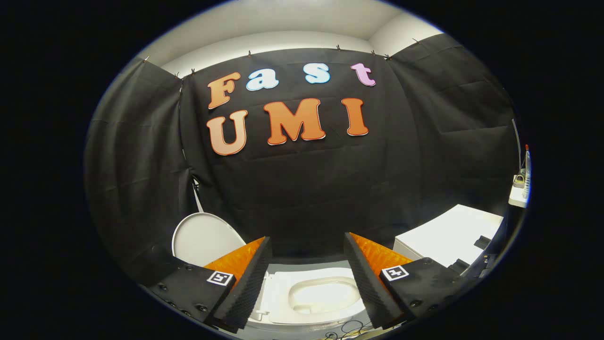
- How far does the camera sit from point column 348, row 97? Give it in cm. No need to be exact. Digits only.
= 101
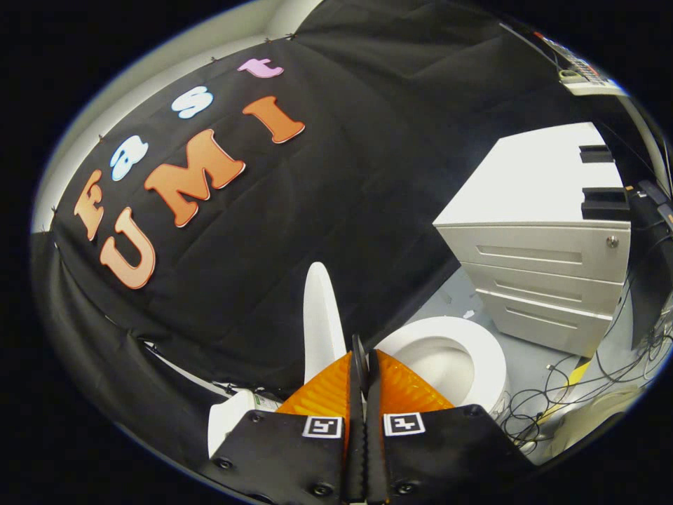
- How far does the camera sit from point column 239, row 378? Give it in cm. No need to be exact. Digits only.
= 117
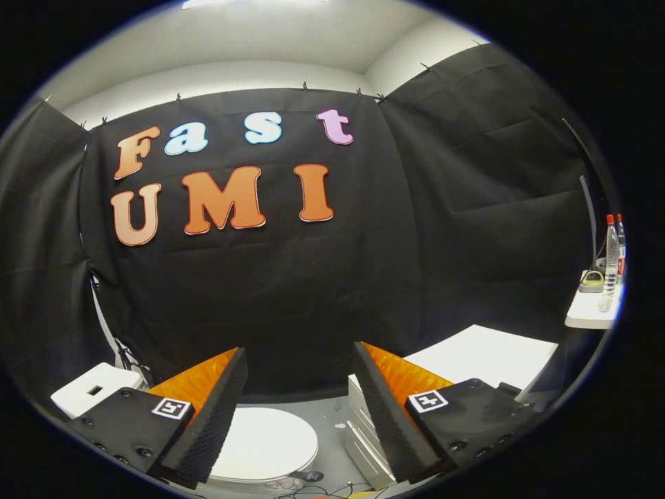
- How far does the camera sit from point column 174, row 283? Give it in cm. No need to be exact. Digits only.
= 94
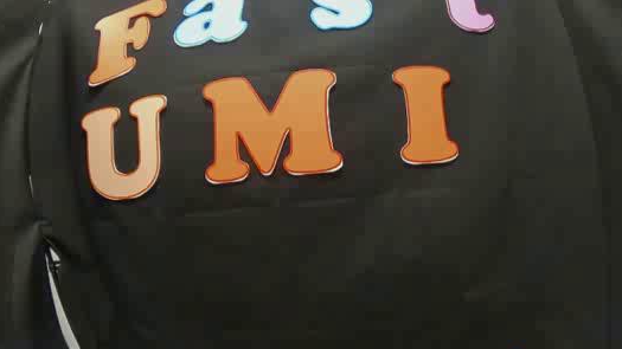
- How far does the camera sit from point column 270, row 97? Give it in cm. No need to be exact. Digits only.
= 115
